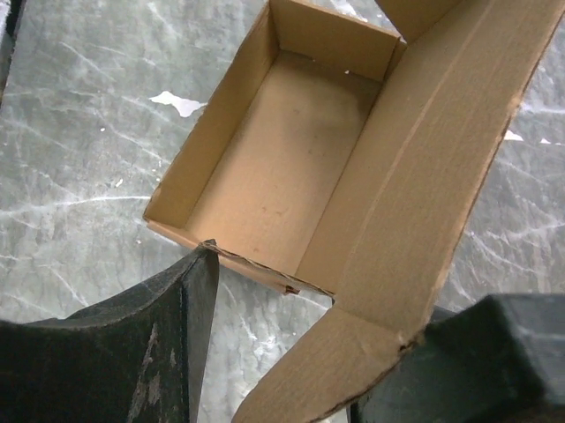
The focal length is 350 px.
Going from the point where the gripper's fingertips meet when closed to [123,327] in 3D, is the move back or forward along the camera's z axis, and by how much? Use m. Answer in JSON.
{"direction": "back", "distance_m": 0.090}

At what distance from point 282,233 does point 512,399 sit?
0.707 feet

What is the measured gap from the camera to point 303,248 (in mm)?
244

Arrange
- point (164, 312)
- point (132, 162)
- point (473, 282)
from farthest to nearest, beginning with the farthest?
point (473, 282) → point (132, 162) → point (164, 312)

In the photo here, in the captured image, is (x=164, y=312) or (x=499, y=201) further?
(x=499, y=201)

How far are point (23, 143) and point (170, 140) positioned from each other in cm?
10.2

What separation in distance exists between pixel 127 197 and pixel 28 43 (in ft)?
0.475

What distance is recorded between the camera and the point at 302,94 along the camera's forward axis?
270mm

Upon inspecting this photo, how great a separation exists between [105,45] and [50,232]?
151 millimetres

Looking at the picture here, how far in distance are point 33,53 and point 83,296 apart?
7.43 inches

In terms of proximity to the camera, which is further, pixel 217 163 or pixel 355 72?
pixel 355 72

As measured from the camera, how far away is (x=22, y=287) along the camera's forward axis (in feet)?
0.741

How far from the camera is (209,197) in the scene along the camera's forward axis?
0.245 metres

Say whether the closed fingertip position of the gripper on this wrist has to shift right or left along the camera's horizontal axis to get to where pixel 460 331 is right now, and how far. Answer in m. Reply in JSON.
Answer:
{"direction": "right", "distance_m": 0.022}

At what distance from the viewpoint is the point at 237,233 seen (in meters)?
0.241

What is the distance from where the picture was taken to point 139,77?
0.886ft

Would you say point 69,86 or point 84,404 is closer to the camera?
point 84,404

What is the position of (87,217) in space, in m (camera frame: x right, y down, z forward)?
(-0.141, 0.006, 0.242)

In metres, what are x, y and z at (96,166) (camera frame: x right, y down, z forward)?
(-0.140, -0.031, 0.250)

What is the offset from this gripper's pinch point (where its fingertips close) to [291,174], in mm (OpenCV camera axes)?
(5, -43, 107)

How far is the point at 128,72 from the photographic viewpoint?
26.9 cm

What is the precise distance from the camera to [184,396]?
0.088 metres

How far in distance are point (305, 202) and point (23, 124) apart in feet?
0.694

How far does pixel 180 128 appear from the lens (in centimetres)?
26.7

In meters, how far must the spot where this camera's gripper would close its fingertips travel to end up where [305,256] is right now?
0.089

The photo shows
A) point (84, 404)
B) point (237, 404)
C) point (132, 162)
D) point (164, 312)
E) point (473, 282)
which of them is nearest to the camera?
point (84, 404)

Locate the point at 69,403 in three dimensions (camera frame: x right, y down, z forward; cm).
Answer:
(-3.1, 2.8, 4.9)
